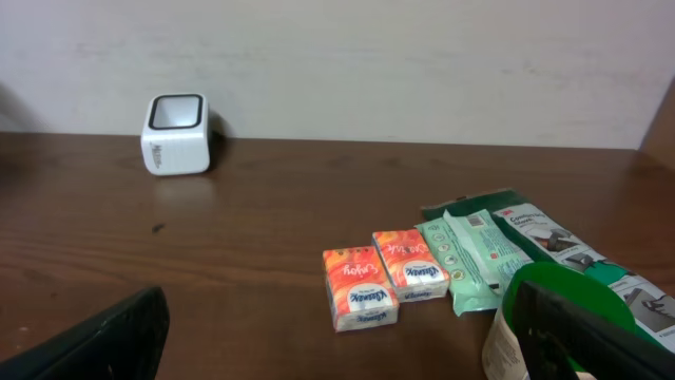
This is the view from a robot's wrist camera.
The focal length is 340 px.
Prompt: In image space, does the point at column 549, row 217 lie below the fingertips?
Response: No.

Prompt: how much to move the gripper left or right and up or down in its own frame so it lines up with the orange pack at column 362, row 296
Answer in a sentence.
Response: In the tool frame, pointing the fingers straight at the orange pack at column 362, row 296 calls for a shift of 2.2cm right and 12.5cm down.

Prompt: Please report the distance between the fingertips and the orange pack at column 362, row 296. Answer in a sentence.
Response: The gap from the gripper tips to the orange pack at column 362, row 296 is around 19.4cm.

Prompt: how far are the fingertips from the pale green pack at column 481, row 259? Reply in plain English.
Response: Distance from the fingertips to the pale green pack at column 481, row 259: 26.9cm.

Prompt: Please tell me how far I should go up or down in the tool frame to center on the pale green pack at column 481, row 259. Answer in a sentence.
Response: The up/down offset of the pale green pack at column 481, row 259 from the tool axis, in the gripper's own frame, is 12.4cm down.

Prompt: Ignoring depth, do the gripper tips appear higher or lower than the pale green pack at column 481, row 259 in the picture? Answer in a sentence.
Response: In the picture, the gripper tips appear lower than the pale green pack at column 481, row 259.

